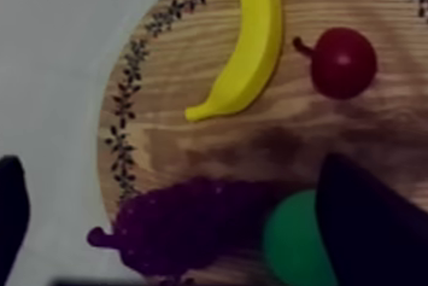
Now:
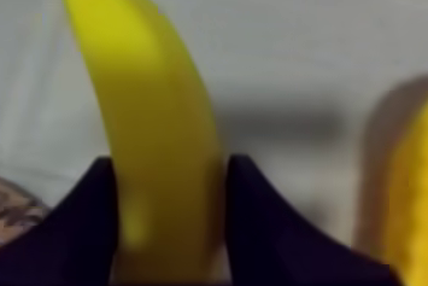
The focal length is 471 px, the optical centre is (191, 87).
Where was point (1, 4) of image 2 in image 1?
out of view
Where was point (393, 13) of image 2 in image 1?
out of view
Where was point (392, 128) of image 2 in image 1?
out of view
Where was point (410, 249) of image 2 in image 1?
out of view
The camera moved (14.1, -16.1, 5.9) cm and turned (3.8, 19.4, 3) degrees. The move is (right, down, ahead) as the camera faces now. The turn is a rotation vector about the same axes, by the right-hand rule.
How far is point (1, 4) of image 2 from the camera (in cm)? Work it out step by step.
Match in image 1: out of view, so can't triangulate
Depth ≈ 37.8 cm
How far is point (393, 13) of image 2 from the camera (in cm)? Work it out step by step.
Match in image 1: out of view, so can't triangulate
Depth ≈ 34.7 cm
